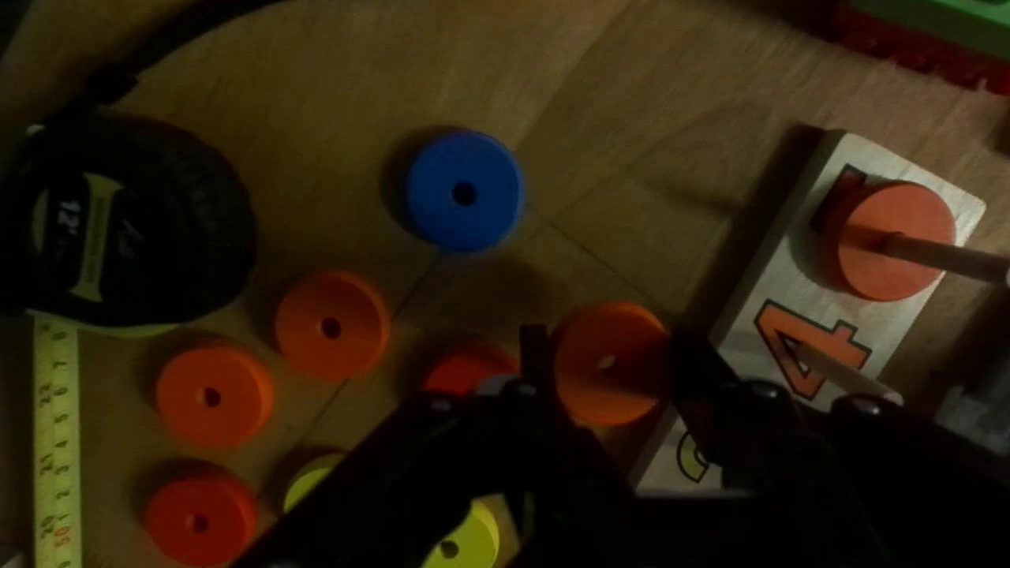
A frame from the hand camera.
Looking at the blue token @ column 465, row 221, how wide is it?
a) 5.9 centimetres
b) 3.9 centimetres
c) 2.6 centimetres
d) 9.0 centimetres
b

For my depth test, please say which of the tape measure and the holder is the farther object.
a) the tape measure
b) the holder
b

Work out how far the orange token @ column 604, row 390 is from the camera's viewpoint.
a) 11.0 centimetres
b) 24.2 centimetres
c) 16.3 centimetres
c

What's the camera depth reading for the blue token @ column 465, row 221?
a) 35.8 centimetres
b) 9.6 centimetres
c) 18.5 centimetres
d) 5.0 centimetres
c

